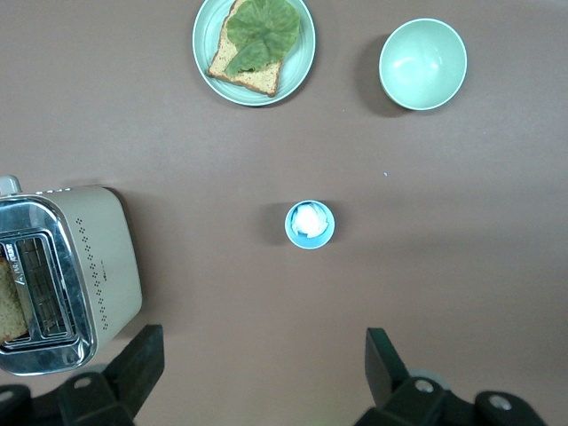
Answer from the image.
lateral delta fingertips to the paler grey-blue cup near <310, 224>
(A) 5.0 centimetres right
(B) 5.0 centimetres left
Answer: A
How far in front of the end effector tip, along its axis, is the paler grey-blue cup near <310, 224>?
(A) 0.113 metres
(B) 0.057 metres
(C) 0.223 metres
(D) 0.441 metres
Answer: D
